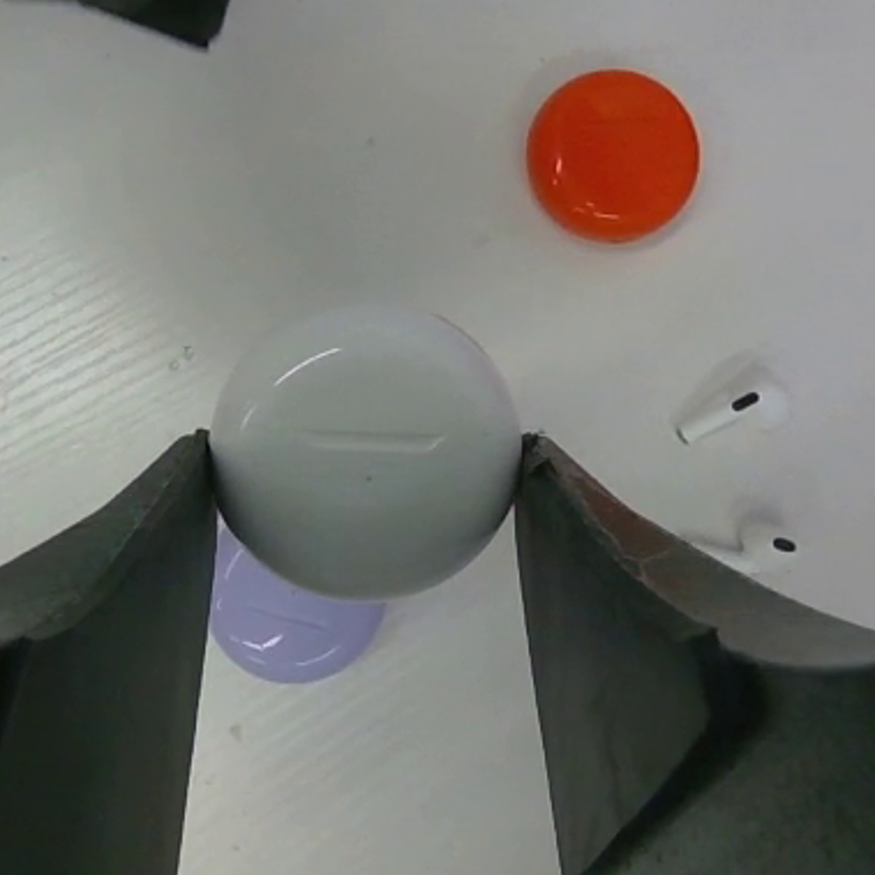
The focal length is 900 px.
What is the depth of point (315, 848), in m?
0.243
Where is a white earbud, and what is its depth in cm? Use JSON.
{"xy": [758, 400], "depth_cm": 25.0}
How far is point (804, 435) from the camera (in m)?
0.262
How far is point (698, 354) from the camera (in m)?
0.263
